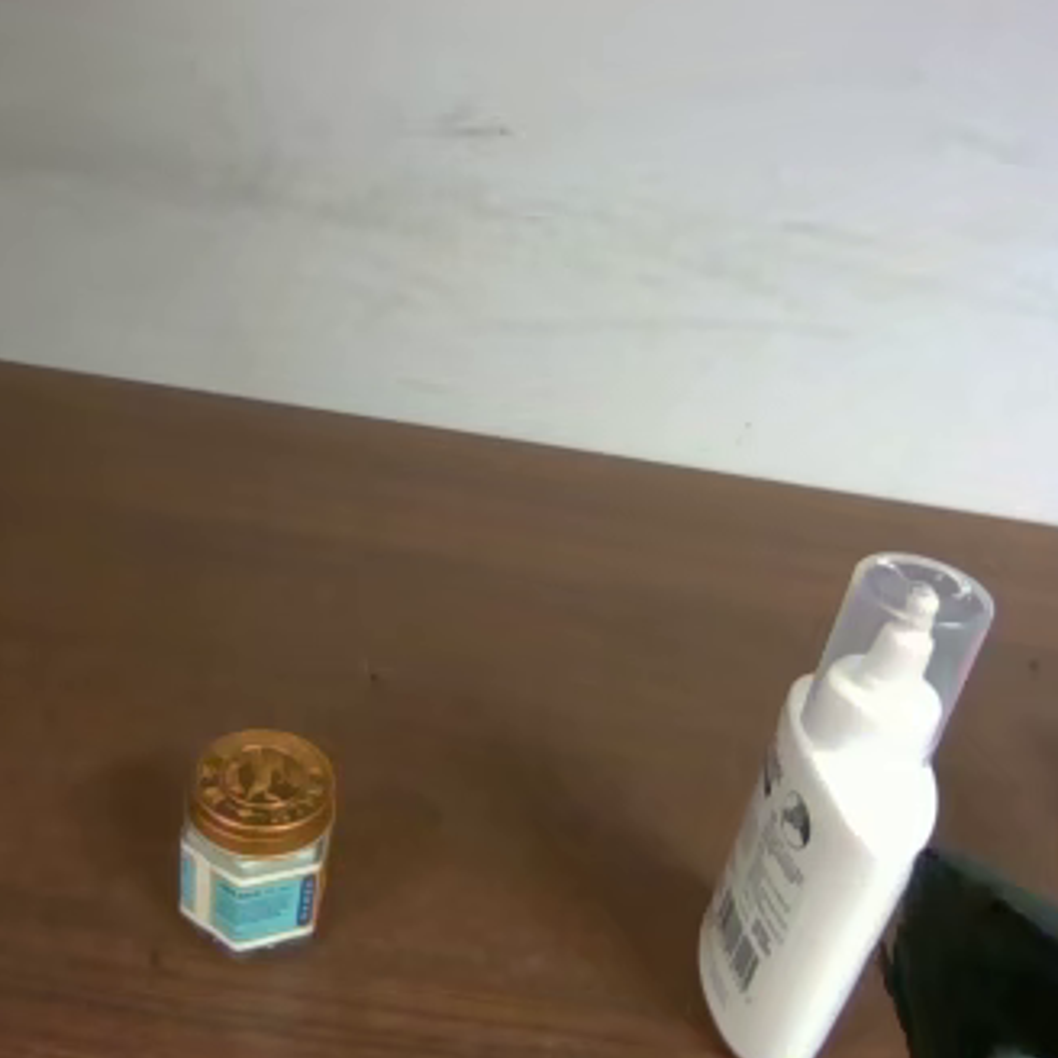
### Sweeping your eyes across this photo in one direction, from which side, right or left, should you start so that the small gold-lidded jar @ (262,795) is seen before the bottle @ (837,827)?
Left.

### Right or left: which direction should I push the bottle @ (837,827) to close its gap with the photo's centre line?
Left.

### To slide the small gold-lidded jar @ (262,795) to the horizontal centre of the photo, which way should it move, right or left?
Right.

